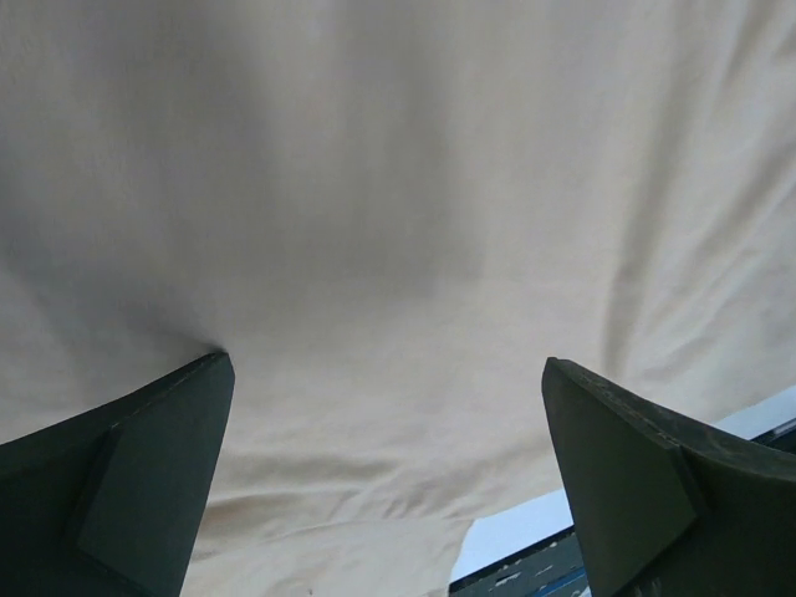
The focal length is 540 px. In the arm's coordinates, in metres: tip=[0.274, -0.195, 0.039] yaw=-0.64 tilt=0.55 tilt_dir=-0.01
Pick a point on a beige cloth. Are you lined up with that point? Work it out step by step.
Beige cloth: pixel (408, 195)
Where the gripper would land: (352, 323)
Offset right in the image ≈ 0.018 m
Offset up in the image ≈ 0.040 m
Image right, in the arm's axes = (cos(yaw), sin(yaw)) = (cos(-0.64), sin(-0.64)) = (0.802, -0.597)
Image up, in the arm's axes = (-sin(yaw), cos(yaw)) = (0.597, 0.802)
Move = offset right × image right + offset up × image up = 0.018 × (0.802, -0.597) + 0.040 × (0.597, 0.802) = (0.038, 0.021) m
Target = tip + move = (0.274, -0.195) + (0.038, 0.021) = (0.312, -0.174) m
Distance to move = √(0.038² + 0.021²) = 0.043 m
Lined up (within 0.02 m)? 0.043 ≥ 0.02, so no
